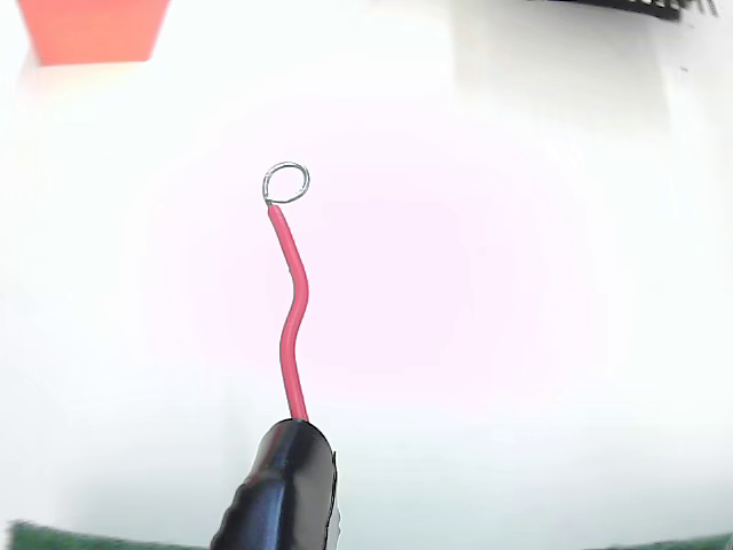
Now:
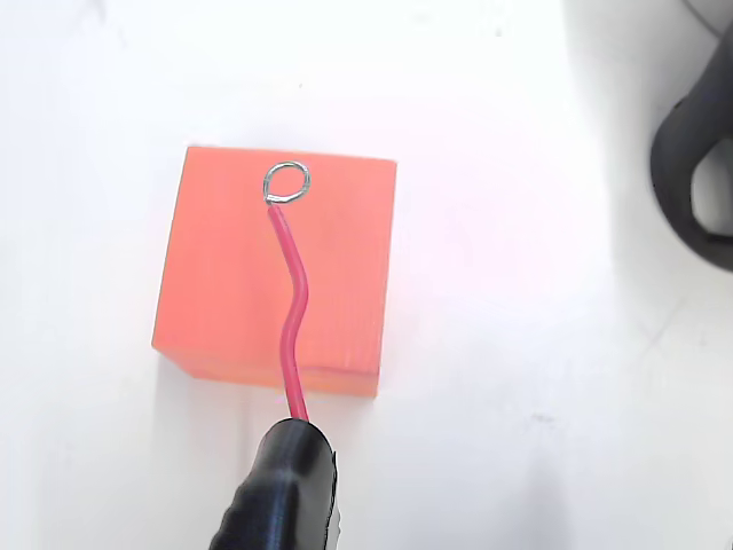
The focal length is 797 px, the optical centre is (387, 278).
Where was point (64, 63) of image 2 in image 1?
out of view
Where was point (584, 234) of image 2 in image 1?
out of view
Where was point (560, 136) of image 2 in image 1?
out of view
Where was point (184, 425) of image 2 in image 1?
[12, 100]
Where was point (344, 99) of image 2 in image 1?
out of view
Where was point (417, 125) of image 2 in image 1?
out of view
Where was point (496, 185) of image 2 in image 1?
out of view
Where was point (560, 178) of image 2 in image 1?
out of view
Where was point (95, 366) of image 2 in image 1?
out of view
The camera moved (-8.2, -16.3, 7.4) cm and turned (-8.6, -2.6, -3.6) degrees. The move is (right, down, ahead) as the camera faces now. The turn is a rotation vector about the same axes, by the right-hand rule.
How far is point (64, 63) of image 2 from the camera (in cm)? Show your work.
Same point in image 1: out of view, so can't triangulate
Estimated depth ≈ 23.1 cm
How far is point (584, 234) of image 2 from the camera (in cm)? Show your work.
Same point in image 1: out of view, so can't triangulate
Estimated depth ≈ 22.0 cm
